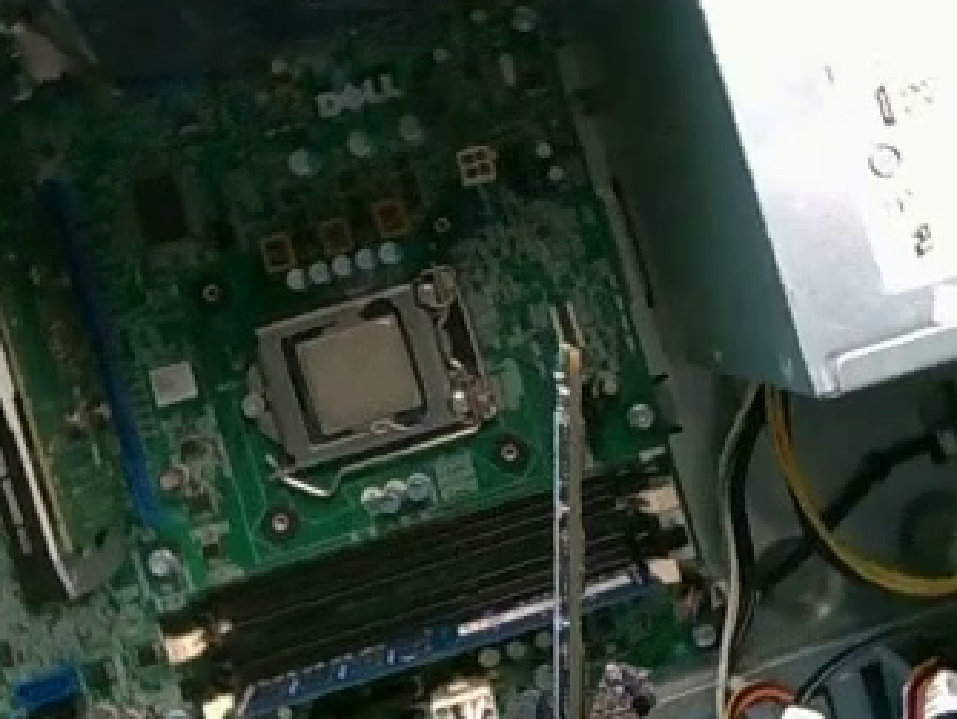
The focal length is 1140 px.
Need depth of the CPU socket from the camera. Round it. Tell me briefly.
Answer: 35 centimeters.
Is the width of the CPU socket above 3 centimeters?
Answer: Yes.
how long is the CPU socket actually, not in the image
Round it. Tell me briefly.
Answer: Roughly 7 centimeters at its longest.
